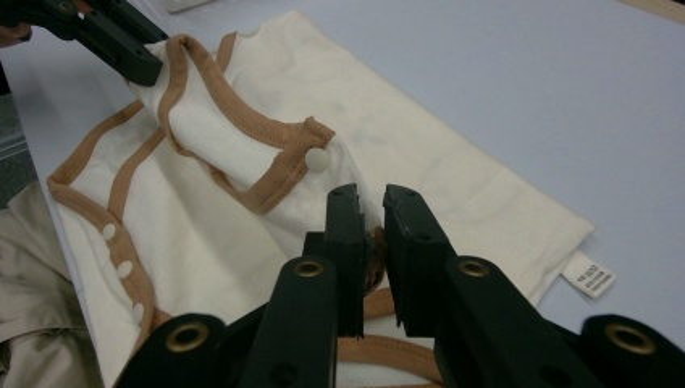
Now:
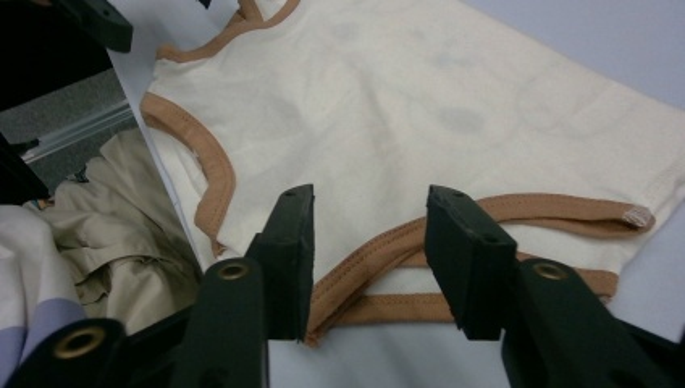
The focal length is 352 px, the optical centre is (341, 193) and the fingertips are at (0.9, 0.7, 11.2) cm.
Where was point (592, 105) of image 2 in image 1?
[484, 191]
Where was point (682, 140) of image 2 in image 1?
[552, 229]
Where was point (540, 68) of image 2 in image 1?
[443, 150]
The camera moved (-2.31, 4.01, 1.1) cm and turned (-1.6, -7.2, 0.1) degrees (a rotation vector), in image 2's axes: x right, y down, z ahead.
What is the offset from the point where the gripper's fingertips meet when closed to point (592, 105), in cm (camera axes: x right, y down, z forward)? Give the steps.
Same point in image 1: (484, 191)
Lens distortion: small
With the camera's turn undone = (484, 191) rotated by (1.6, 7.2, -0.1) degrees = (539, 180)
Disparity in y = 180 - 105 = 75 px
Pixels from centre = 180 - 193 = -13 px
Depth = (focal length * move down - pixels from centre * move ahead) / disparity = (352 * 4.01 - (-13) * 1.1) / 75 = (1411.52 - (-14.3)) / 75 = 1425.82 / 75 = 19.0 cm
Right of the camera = (x - centre x) * depth / focal length = (592 - 341) * 19.0 / 352 = 13.5 cm
Down from the camera = (y - centre y) * depth / focal length = (105 - 193) * 19.0 / 352 = -4.8 cm
Offset = (right, down, depth) - fingertips = (13.5, -4.8, 19.0) - (0.9, 0.7, 11.2) = (12.6, -5.5, 7.8) cm
Would the fingertips close on that exact spot? no
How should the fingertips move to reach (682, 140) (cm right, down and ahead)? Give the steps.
Same point in image 1: (552, 229)
Lens distortion: small
With the camera's turn undone = (552, 229) rotated by (1.6, 7.2, -0.1) degrees = (617, 221)
Disparity in y = 221 - 140 = 81 px
Pixels from centre = 221 - 193 = 28 px
Depth = (focal length * move down - pixels from centre * move ahead) / disparity = (352 * 4.01 - 28 * 1.1) / 81 = (1411.52 - 30.8) / 81 = 1380.72 / 81 = 17.0 cm
Right of the camera = (x - centre x) * depth / focal length = (682 - 341) * 17.0 / 352 = 16.5 cm
Down from the camera = (y - centre y) * depth / focal length = (140 - 193) * 17.0 / 352 = -2.6 cm
Offset = (right, down, depth) - fingertips = (16.5, -2.6, 17.0) - (0.9, 0.7, 11.2) = (15.6, -3.3, 5.8) cm
Would the fingertips close on that exact spot? no
